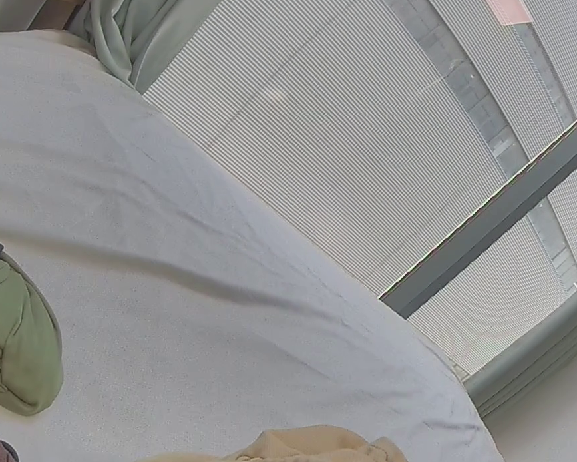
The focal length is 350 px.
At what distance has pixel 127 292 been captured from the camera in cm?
42.0

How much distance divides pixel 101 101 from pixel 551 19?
1.59 m

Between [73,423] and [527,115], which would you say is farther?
[527,115]

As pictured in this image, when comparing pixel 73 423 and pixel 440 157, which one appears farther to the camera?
pixel 440 157

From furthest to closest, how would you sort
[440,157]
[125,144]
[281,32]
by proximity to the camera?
[440,157], [281,32], [125,144]

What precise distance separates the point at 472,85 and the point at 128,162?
3.949ft

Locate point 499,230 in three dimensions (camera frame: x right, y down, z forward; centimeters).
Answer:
(88.0, -2.9, 128.7)

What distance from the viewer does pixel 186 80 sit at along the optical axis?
1142 millimetres

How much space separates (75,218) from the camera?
1.460 feet

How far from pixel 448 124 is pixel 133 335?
1293 mm

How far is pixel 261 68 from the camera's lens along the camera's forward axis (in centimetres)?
114.9

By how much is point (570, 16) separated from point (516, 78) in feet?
1.33

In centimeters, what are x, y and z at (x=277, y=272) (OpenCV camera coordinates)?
(-2.6, 9.5, 80.6)

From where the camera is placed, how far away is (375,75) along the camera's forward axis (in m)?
1.17

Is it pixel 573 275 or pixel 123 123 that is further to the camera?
pixel 573 275

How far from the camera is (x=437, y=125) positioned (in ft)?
4.10

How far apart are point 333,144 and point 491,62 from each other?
2.316 ft

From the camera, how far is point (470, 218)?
1.41 meters

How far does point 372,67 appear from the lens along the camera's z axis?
116.1 cm

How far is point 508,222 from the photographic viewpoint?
1280mm

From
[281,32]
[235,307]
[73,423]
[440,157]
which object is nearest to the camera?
[73,423]

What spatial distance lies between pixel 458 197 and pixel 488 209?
15.4 cm

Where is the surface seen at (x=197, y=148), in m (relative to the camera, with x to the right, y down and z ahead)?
(-0.276, -0.249, 1.065)
